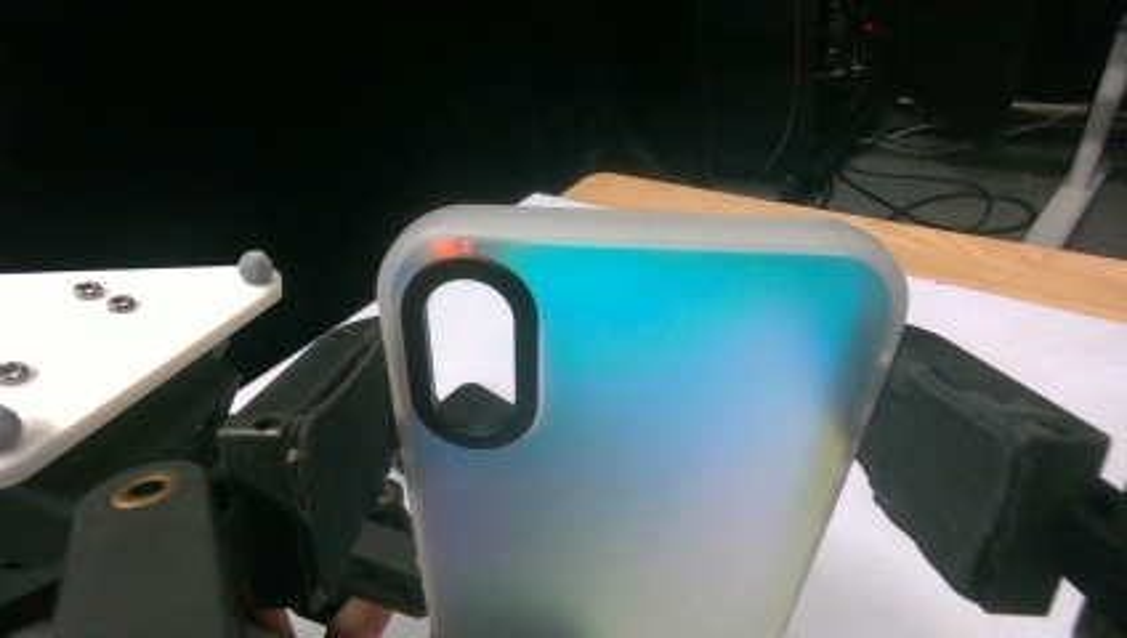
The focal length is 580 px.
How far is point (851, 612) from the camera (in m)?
0.243
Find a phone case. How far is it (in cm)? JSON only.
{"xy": [623, 493], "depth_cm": 8.9}
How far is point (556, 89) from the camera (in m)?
1.488
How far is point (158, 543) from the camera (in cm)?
5.4
